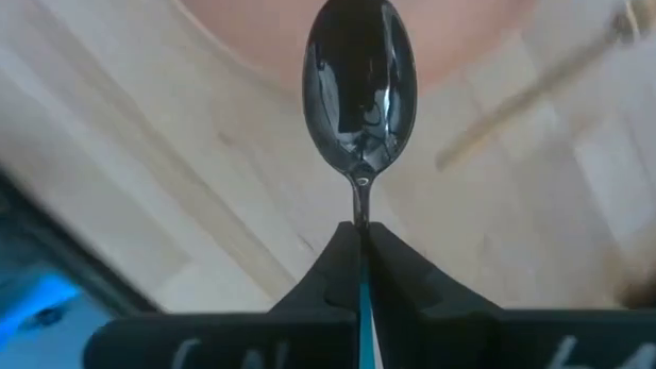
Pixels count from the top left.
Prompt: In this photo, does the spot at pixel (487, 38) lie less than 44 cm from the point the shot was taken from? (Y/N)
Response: Y

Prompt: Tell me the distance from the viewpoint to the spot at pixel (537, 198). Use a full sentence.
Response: The camera sees the spot at pixel (537, 198) at a depth of 27.2 cm.

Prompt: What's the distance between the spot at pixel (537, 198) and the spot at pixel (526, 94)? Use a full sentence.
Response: The spot at pixel (526, 94) lies at a distance from the spot at pixel (537, 198) of about 8.3 cm.

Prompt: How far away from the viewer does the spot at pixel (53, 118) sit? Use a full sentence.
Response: The spot at pixel (53, 118) lies at roughly 21.6 cm from the camera.

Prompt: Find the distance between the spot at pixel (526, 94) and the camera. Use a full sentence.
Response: Judging by eye, the spot at pixel (526, 94) is 24.8 cm from the camera.

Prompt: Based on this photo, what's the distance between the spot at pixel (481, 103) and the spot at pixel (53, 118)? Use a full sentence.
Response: Measured point to point, the spot at pixel (481, 103) and the spot at pixel (53, 118) are 28.5 cm apart.

